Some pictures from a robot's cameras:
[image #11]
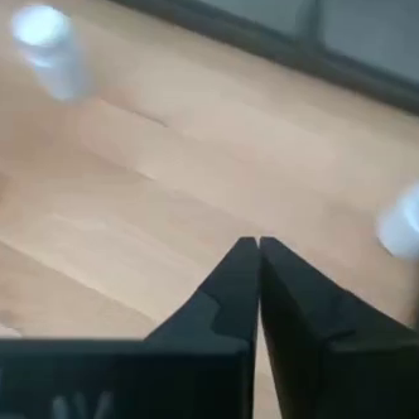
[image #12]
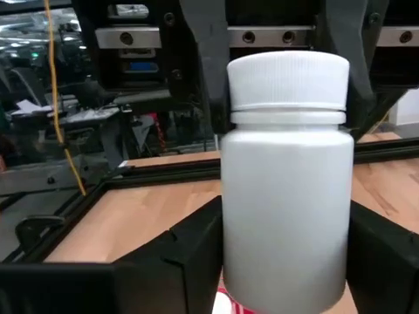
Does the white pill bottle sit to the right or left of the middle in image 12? Right.
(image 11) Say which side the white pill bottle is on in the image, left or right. Left.
